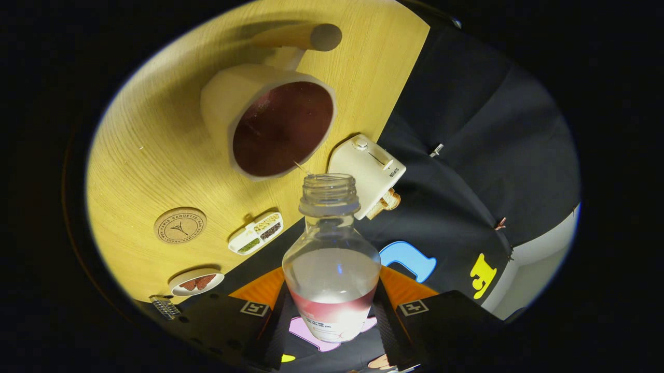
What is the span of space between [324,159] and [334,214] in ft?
1.09

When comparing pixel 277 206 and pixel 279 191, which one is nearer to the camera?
pixel 279 191

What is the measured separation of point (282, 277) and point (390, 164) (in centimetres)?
33.8

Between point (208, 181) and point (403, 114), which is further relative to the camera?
point (403, 114)

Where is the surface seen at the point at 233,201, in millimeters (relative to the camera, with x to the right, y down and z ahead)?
(-172, 16, 247)

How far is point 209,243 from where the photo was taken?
254 millimetres

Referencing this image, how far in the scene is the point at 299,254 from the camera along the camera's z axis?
0.303 ft

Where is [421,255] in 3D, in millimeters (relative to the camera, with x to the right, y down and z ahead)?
(389, 327, 658)

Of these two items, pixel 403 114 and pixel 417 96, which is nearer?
pixel 417 96

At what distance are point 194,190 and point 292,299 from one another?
0.19 meters

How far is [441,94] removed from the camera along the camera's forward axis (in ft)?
2.01

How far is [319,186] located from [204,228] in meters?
0.26

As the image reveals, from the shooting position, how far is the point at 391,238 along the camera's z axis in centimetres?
68.4

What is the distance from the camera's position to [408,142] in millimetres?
941

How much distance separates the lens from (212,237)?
251 mm

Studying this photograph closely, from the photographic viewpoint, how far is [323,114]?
11.2 centimetres

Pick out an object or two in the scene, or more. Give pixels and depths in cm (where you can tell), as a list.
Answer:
- wooden table [145,156]
- cream cup [270,124]
- round cork coaster [180,226]
- small round dish [197,282]
- wooden handle [301,37]
- white toaster [369,171]: 35.8 cm

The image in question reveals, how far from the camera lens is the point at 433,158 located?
3.019 ft
